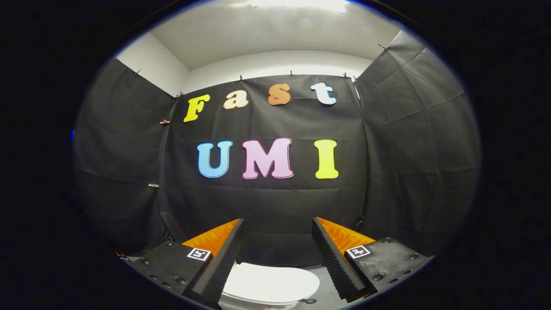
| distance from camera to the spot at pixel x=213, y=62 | 1.648 m |
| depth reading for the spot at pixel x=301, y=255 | 0.760 m |
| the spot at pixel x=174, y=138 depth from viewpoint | 1.075 m |
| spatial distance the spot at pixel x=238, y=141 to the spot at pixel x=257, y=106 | 0.366 m |
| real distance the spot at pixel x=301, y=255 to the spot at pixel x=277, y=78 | 1.708 m |
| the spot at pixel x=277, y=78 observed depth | 1.135 m |
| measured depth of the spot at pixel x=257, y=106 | 1.060 m |
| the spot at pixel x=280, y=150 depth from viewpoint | 0.933 m |
